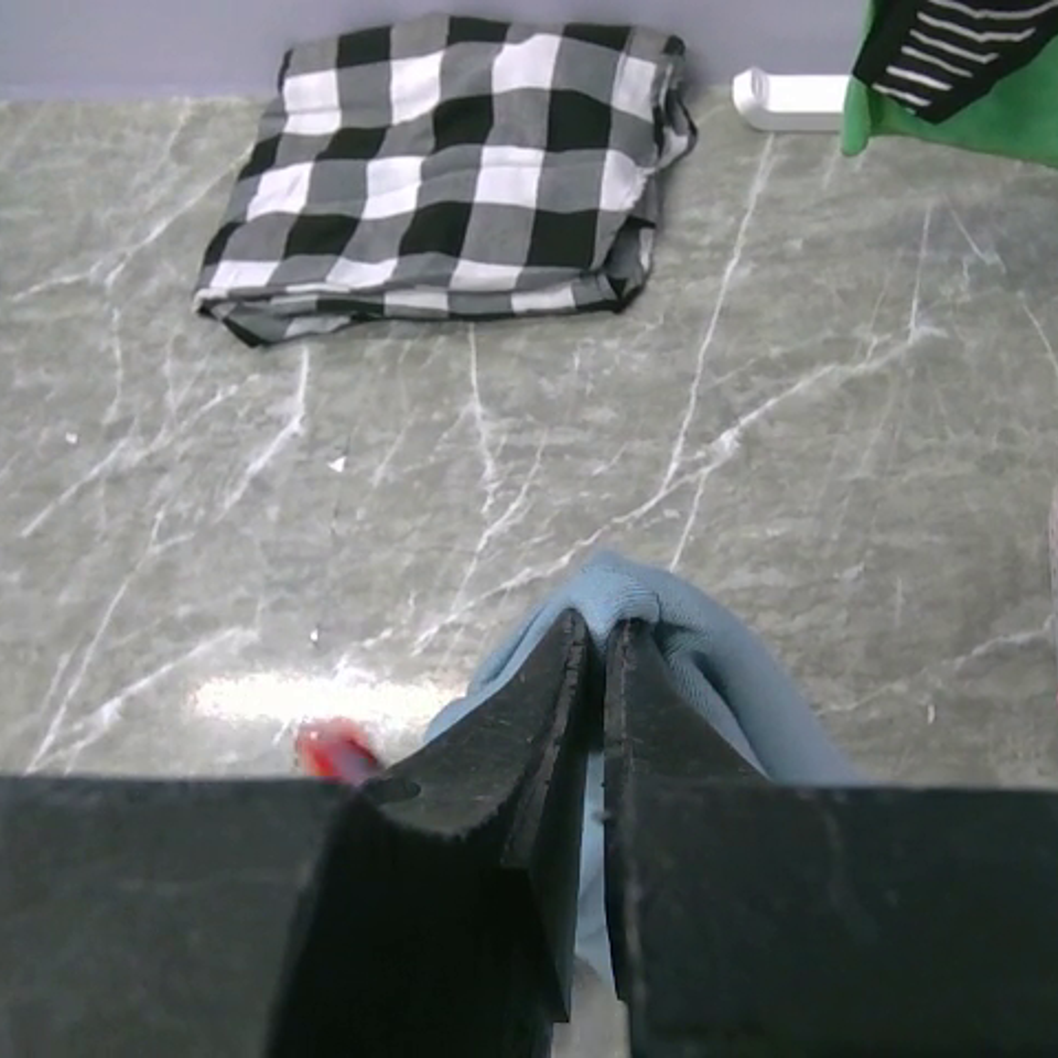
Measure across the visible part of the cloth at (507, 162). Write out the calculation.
Physical size ≈ 30.0 cm
Edges: (234, 190), (690, 145)
Size in the image = √((690 - 234)² + (190 - 145)²) = 458 px
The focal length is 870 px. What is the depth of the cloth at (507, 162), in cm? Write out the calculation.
Distance = focal length · physical size / size in the image = 870 · 30.0 / 458 = 57.0 cm
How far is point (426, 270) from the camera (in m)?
0.515
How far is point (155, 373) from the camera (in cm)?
55.1
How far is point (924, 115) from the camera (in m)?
0.407
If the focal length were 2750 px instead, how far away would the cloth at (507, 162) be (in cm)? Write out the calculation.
Distance = focal length · physical size / size in the image = 2750 · 30.0 / 458 = 180.1 cm
